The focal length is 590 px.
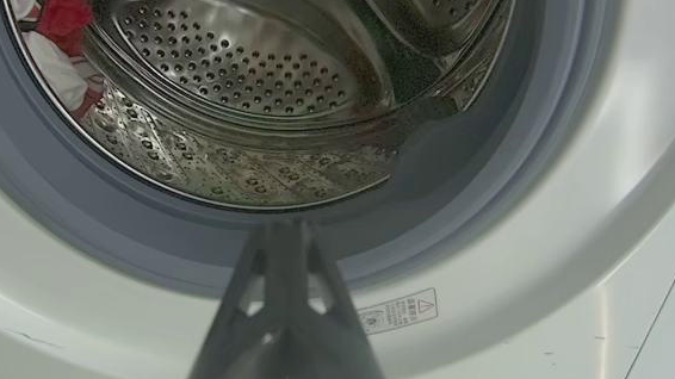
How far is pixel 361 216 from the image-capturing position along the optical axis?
391 millimetres

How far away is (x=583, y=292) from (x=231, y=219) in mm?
234

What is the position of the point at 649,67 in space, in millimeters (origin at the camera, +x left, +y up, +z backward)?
(-153, 60, -298)

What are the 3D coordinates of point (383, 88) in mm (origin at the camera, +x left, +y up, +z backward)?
(-57, 126, -740)

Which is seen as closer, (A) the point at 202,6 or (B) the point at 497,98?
(B) the point at 497,98

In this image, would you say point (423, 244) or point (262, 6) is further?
point (262, 6)

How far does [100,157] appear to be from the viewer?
39.6cm

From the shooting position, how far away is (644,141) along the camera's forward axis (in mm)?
318

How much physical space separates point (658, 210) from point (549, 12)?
0.419 ft

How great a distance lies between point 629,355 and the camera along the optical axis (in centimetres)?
38.7

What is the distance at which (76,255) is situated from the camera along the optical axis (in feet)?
1.195

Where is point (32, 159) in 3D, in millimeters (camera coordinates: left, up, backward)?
(178, 18, -331)

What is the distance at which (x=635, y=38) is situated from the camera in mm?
291

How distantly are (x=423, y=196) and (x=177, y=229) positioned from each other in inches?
6.48

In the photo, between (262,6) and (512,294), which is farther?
(262,6)

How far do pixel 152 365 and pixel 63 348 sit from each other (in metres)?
0.061

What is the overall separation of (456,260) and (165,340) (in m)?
0.206

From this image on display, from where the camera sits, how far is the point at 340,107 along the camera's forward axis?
2.494 ft

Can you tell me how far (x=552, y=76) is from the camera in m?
0.299

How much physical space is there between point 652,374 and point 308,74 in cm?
49.4

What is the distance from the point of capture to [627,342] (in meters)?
0.381
